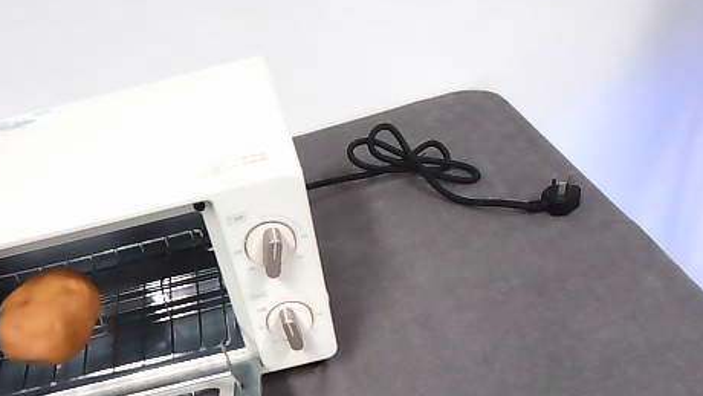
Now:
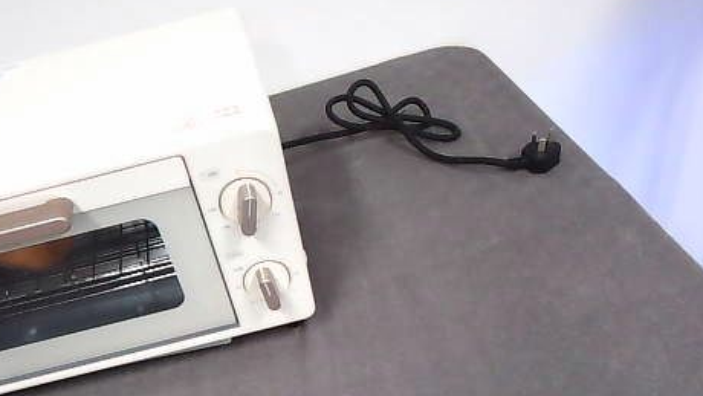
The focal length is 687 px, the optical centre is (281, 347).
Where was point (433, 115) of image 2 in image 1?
[453, 158]
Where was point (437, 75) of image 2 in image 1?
[457, 118]
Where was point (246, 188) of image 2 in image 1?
[272, 232]
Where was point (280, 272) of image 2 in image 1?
[303, 313]
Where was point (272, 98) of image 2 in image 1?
[297, 139]
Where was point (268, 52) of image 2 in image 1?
[291, 96]
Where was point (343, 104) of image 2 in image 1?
[364, 147]
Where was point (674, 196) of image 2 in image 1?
[695, 236]
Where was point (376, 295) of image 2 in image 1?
[397, 336]
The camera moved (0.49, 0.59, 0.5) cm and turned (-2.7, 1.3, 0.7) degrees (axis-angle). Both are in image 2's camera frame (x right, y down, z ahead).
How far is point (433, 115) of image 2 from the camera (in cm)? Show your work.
Same point in image 1: (453, 158)
Lens distortion: small
Corrected for the turn = (453, 158) rotated by (2.7, -1.3, -0.7) degrees = (436, 122)
Parallax in y = 122 - 115 = 7 px, too small to triangulate
Estimated depth: about 80.2 cm
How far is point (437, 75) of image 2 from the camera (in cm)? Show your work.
Same point in image 1: (457, 118)
Lens distortion: small
Corrected for the turn = (457, 118) rotated by (2.7, -1.3, -0.7) degrees = (440, 81)
Parallax in y = 81 - 75 = 6 px, too small to triangulate
Estimated depth: about 86.2 cm
